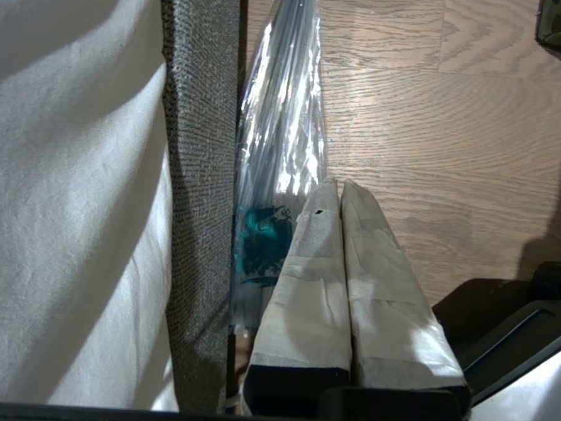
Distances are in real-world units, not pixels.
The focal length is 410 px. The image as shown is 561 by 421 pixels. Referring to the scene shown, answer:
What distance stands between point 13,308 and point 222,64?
283 mm

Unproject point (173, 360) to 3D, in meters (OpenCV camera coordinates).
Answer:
(-0.075, 0.106, 0.289)

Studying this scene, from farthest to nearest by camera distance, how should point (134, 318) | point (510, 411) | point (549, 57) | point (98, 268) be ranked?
point (549, 57) > point (510, 411) > point (134, 318) > point (98, 268)

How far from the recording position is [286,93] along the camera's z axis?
53.4 cm

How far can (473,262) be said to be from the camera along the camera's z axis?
22.46 inches

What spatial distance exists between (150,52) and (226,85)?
170 mm

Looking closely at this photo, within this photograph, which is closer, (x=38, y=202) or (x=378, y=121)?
(x=38, y=202)

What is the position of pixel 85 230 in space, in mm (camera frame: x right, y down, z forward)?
(-82, 9, 175)

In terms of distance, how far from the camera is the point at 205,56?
0.32 meters

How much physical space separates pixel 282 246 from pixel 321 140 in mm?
160

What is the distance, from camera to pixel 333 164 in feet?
1.87

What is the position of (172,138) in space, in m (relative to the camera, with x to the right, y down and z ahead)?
(-0.070, -0.047, 0.267)

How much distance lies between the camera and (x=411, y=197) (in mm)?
567

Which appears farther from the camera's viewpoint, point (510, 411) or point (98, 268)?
point (510, 411)

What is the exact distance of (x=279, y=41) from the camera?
0.53m

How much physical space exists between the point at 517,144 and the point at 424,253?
0.20 metres

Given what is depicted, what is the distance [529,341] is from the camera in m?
0.37

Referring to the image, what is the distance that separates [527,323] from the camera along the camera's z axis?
393mm

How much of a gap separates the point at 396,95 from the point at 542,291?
32.9 cm

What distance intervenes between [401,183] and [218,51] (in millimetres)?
322

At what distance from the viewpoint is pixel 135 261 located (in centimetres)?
21.6

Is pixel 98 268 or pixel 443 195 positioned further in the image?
pixel 443 195

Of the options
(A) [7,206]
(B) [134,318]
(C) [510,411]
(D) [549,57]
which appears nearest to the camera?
(A) [7,206]
